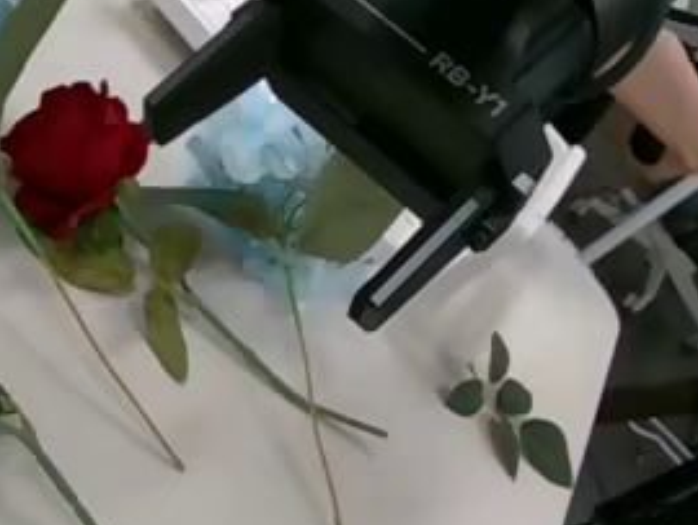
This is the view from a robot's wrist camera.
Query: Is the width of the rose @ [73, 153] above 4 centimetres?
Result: Yes.
